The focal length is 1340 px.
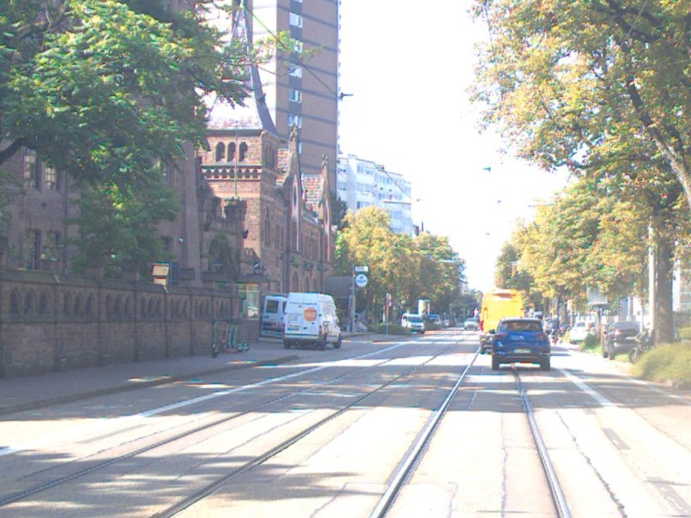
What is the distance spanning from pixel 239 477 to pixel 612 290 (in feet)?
166

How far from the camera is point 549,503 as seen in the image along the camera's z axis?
10.7 m

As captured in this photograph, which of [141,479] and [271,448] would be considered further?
[271,448]

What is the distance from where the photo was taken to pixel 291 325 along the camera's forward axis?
64.3 metres

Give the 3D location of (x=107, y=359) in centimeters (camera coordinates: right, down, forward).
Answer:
(-621, 254, 3633)

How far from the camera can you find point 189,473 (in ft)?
42.8

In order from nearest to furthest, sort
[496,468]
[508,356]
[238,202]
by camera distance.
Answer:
1. [496,468]
2. [508,356]
3. [238,202]

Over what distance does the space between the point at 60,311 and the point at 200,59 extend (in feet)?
24.0

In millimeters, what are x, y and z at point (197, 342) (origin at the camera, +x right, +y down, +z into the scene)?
(-5056, 2756, 47176)

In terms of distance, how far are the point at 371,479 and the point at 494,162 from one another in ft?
101

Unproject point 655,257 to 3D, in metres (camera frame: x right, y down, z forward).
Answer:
(11.31, -0.06, 48.08)

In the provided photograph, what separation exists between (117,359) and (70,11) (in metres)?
9.08

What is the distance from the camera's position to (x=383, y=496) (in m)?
11.3

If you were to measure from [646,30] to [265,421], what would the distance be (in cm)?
1492

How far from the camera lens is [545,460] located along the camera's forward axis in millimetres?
14476

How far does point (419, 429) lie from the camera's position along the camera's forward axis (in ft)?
59.4

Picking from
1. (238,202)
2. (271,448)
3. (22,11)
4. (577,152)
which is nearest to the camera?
(271,448)

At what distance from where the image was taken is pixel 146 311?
4113cm

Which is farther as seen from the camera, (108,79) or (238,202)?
(238,202)

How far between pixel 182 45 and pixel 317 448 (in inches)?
846

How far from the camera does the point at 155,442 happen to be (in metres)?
16.3

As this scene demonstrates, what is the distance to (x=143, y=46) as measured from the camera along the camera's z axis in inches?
1236
